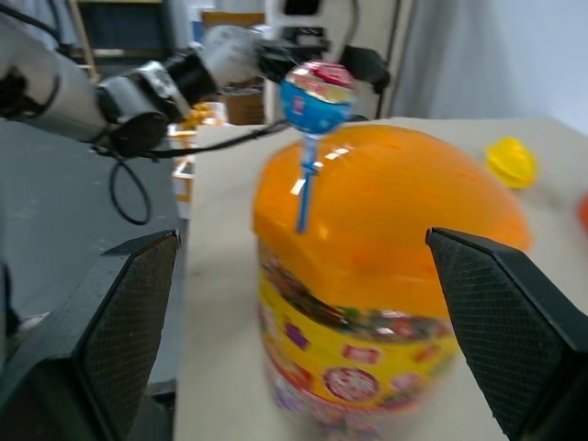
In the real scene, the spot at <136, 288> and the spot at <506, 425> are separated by 3.0 inches, point to point.
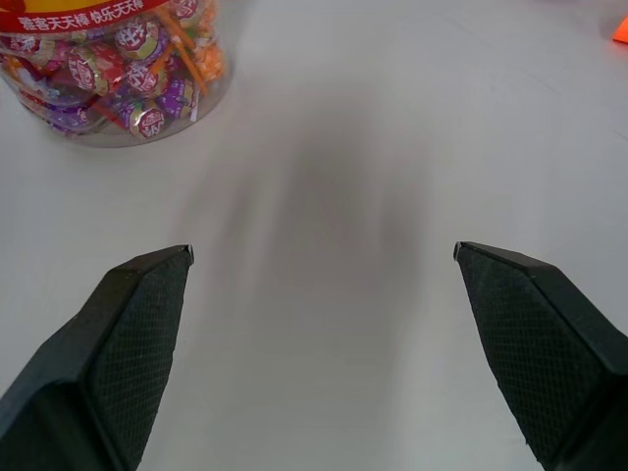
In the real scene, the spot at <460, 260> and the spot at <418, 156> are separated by 5.4 inches, point to point.
